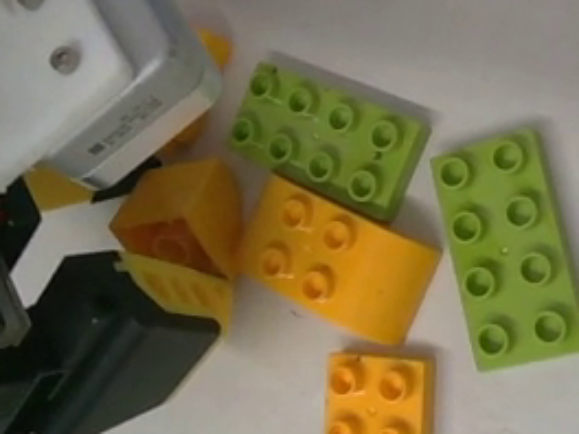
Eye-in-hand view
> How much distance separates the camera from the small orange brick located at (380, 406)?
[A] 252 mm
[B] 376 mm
A
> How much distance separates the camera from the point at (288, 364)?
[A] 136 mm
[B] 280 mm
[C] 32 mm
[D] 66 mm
B
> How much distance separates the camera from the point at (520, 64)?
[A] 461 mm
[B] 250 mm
B
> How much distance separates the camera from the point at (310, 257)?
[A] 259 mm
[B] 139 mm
A
